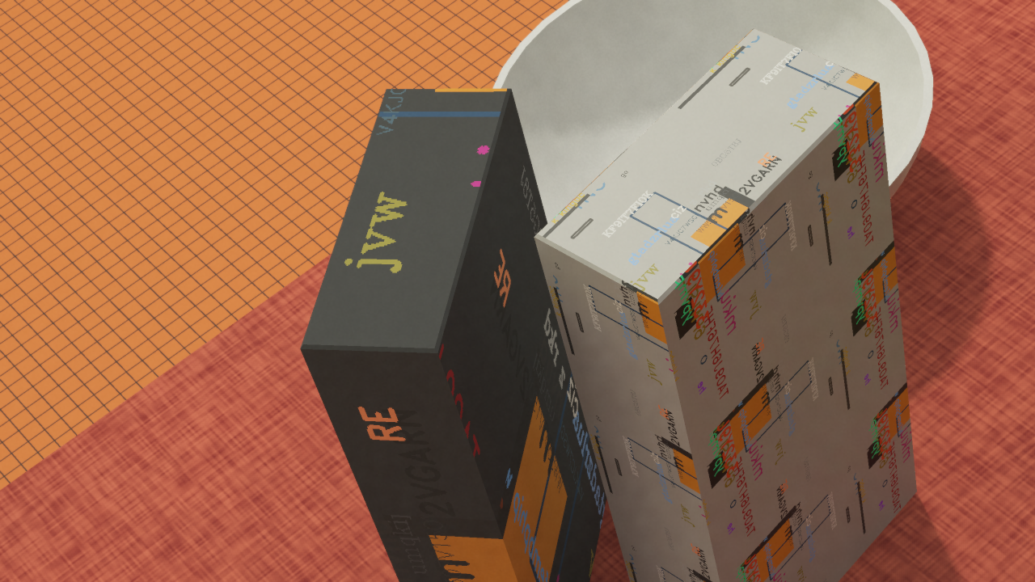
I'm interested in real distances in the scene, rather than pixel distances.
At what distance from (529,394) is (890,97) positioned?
0.706ft

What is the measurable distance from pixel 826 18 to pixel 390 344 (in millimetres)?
304

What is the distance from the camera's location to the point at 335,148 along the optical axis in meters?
1.83

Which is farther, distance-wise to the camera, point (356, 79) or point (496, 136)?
point (356, 79)

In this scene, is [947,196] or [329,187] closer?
[947,196]

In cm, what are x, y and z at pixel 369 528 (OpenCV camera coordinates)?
(-4.8, 7.6, 67.7)

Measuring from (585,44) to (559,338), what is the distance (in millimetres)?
186

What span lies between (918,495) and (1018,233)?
11.2 centimetres

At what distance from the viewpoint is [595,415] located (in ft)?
1.81

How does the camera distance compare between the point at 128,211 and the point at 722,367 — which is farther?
the point at 128,211

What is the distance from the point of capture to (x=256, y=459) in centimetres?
70.5

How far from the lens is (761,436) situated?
21.68 inches

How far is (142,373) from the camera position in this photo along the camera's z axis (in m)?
1.70

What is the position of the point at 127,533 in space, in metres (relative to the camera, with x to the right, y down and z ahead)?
(-0.129, 0.080, 0.694)

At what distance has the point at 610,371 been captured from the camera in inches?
20.75

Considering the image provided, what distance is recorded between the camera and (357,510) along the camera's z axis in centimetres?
68.2

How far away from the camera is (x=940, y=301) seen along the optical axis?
2.271 feet
